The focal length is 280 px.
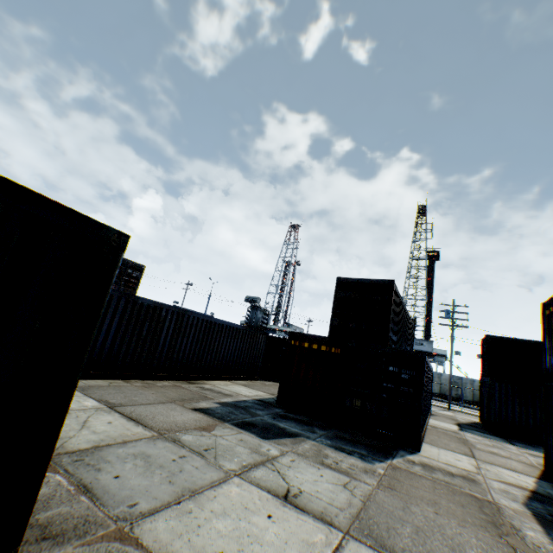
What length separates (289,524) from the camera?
3.63 meters

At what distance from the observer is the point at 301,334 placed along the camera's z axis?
11.7 metres

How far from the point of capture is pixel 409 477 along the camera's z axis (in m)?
6.22

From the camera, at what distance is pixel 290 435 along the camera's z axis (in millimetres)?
7461

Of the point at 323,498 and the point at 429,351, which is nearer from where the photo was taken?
the point at 323,498

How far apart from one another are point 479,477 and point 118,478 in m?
8.59

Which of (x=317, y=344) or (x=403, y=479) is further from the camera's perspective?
(x=317, y=344)

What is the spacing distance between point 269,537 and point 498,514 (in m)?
4.94

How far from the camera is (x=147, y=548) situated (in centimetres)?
279

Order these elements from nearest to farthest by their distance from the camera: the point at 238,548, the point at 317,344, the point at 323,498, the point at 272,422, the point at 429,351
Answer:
the point at 238,548 → the point at 323,498 → the point at 272,422 → the point at 317,344 → the point at 429,351

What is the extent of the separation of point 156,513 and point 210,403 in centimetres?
600

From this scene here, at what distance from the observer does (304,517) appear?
388 centimetres

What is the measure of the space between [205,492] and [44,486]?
1987 mm

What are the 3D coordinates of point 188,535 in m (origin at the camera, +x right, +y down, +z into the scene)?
(-0.98, 2.88, 3.08)

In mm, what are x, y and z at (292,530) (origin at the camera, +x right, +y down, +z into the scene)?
(204, 3241, 3521)

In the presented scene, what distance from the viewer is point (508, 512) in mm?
5418

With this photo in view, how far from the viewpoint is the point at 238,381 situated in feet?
50.4

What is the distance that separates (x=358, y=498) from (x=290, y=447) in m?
2.16

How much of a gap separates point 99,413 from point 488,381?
65.6ft

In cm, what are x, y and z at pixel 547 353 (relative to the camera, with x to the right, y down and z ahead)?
(1023, 292, 1044)

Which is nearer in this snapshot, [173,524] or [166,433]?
[173,524]

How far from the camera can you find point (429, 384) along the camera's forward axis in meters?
14.7

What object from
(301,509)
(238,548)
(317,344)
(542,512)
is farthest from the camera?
(317,344)
